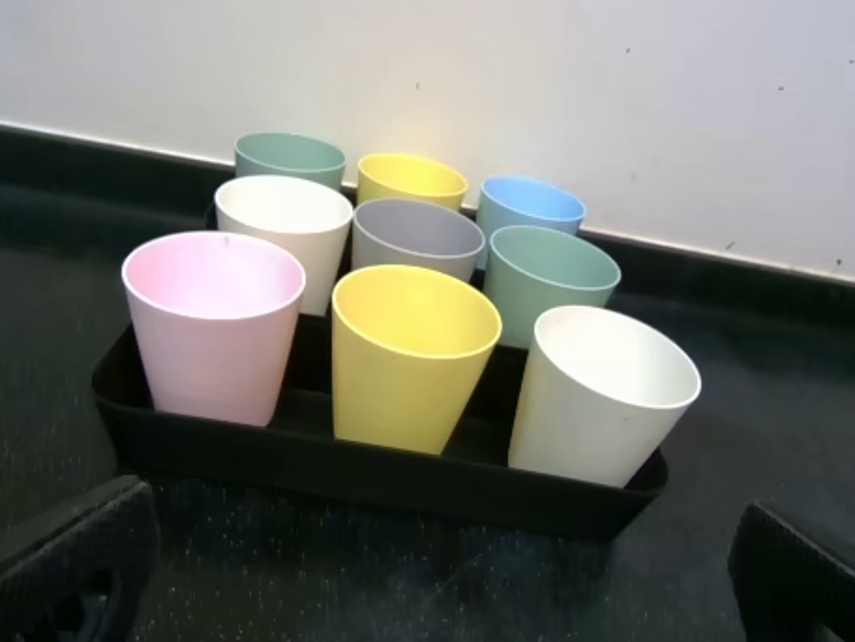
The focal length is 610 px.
- the white cup at (x=585, y=353) distance to camera: 29.5cm
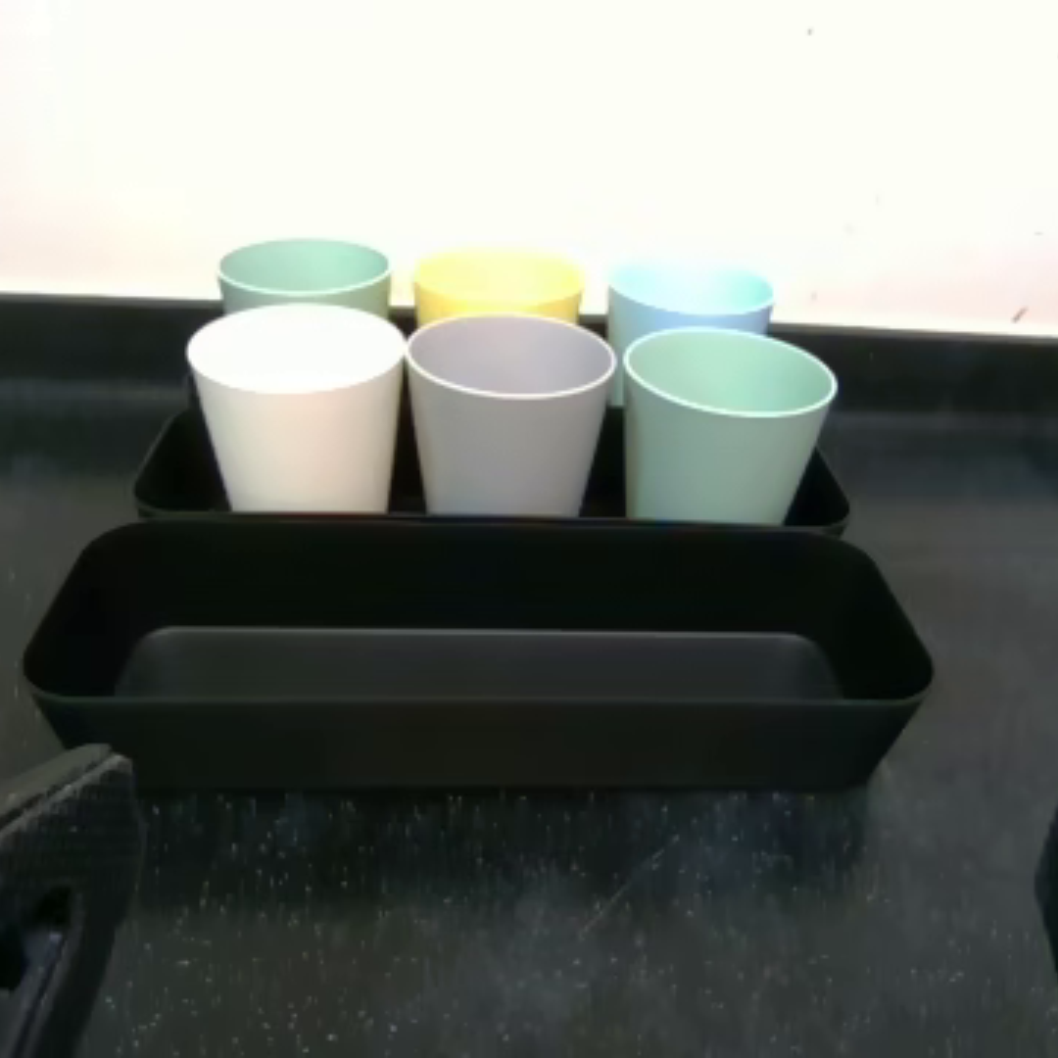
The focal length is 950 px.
- the grey cup at (x=512, y=371) distance to camera: 38.0cm
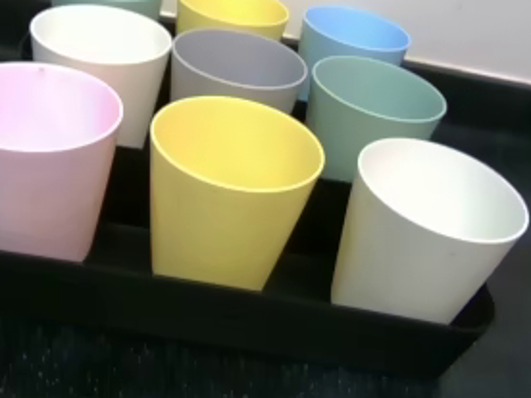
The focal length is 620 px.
- the pink cup at (x=29, y=114) distance to camera: 29.8cm
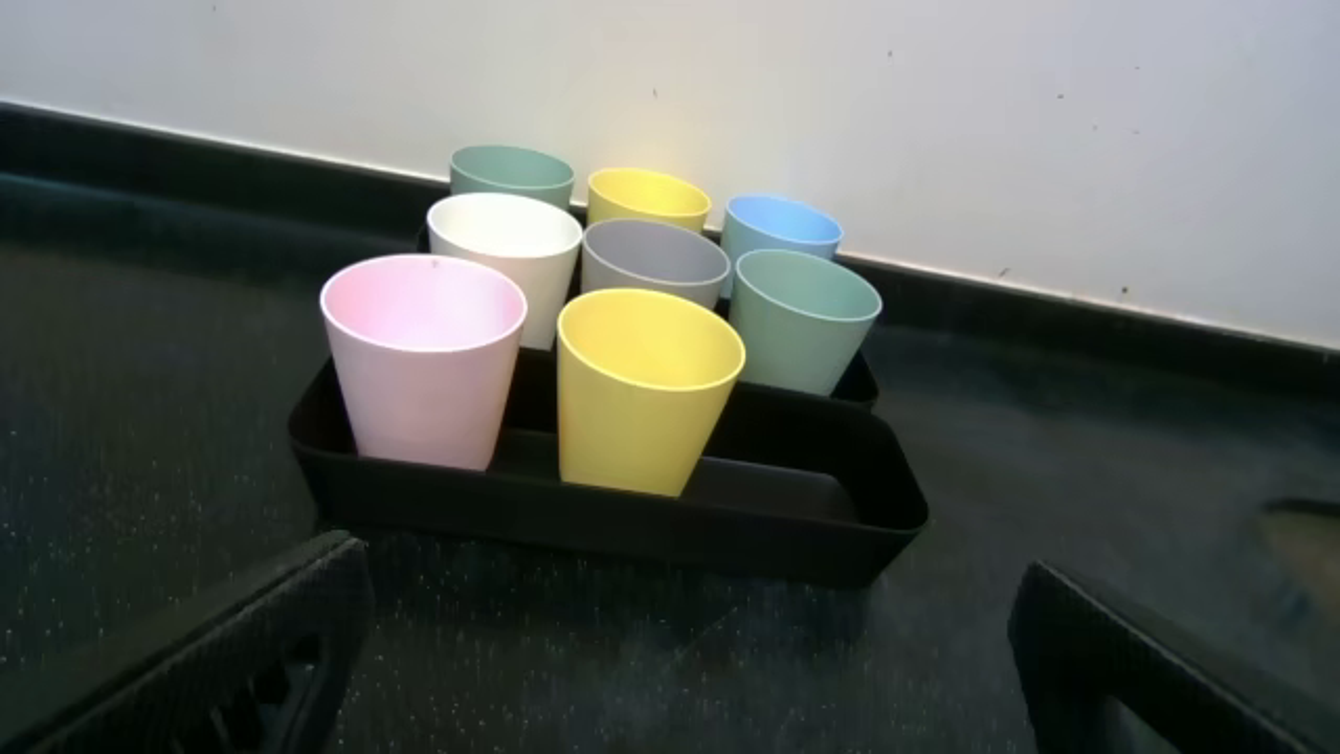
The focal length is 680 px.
- the pale pink plastic cup at (x=426, y=313) distance to camera: 29.6cm
